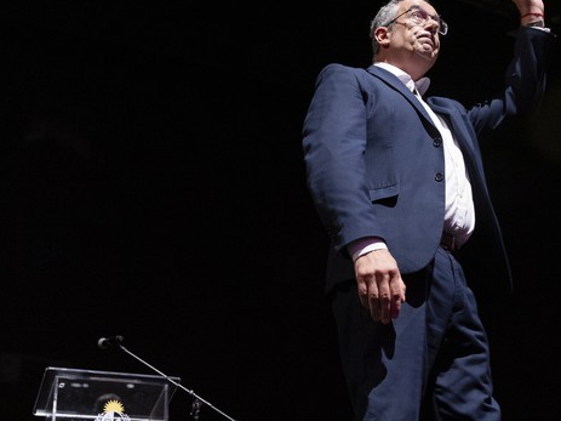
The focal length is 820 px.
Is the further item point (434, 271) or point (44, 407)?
point (44, 407)

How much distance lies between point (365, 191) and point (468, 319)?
13.0 inches

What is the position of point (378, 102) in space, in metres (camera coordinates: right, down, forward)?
(0.21, -0.23, 1.77)

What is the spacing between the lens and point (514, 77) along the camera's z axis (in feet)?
6.80

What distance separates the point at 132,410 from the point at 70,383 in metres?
0.21

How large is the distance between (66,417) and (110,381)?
0.58 feet

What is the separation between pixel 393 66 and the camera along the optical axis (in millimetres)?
2000

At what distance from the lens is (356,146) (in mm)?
1614

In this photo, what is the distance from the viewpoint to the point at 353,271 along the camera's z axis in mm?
1567

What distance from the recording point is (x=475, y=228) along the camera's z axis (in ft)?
5.76

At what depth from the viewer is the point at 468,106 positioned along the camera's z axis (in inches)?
174

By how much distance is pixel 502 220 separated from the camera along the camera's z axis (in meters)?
4.53

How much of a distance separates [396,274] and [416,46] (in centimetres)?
75

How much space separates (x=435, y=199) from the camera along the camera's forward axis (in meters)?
1.62

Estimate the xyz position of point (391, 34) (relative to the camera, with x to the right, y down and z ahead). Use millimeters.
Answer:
(277, -437, 2034)

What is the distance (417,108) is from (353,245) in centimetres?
45

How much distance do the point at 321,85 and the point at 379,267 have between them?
53 cm

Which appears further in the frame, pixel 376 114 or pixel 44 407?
pixel 44 407

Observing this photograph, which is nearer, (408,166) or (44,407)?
(408,166)

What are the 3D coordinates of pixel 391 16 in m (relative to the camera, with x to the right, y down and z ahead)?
(0.28, -0.49, 2.05)

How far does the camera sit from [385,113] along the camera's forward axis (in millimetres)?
1748
